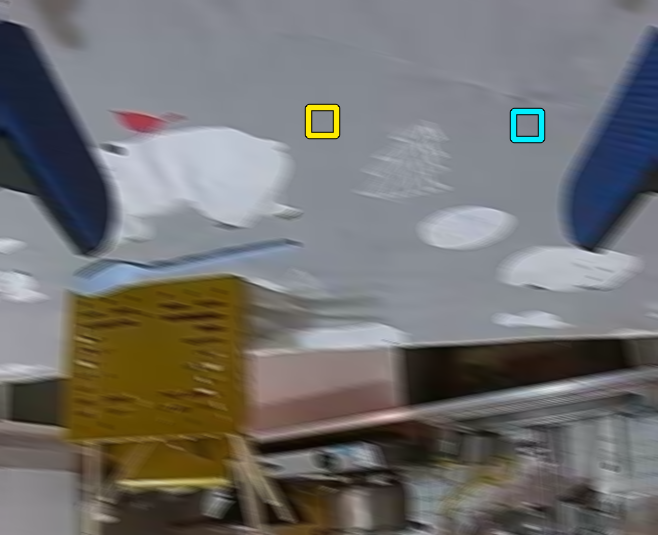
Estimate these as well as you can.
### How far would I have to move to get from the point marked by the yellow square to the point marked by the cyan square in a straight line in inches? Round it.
about 4 inches

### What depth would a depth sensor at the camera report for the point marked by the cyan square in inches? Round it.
about 11 inches

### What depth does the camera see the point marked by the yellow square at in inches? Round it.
about 11 inches

